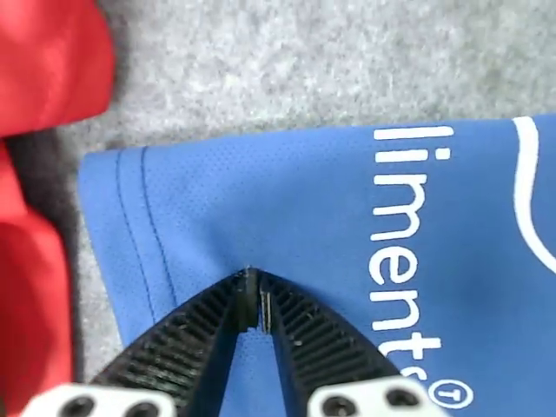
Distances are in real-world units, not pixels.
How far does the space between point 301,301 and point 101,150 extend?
7.0 cm

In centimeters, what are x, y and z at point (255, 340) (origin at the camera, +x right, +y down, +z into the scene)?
(-0.4, 4.1, 12.0)

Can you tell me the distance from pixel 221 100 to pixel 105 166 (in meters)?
0.037

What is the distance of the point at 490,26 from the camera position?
0.334ft

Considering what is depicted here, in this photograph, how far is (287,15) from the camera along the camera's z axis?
102 millimetres

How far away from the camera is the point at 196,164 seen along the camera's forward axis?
0.108 meters

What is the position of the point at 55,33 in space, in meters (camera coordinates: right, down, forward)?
(-0.047, -0.037, 0.087)

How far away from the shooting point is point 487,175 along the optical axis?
106 millimetres

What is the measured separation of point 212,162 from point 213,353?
49 mm

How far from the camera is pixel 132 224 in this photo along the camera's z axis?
112 millimetres

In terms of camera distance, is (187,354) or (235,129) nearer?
(187,354)

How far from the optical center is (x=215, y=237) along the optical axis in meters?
0.113

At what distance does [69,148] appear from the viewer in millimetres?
113

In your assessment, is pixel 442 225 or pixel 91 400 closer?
pixel 91 400

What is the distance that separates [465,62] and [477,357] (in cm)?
8.6

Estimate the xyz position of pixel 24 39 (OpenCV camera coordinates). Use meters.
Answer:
(-0.051, -0.035, 0.083)

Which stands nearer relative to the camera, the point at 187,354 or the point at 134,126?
the point at 187,354

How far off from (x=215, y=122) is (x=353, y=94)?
38 mm

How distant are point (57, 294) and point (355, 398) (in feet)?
0.308

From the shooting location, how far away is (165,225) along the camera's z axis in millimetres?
112

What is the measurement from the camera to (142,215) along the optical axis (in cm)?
11.1
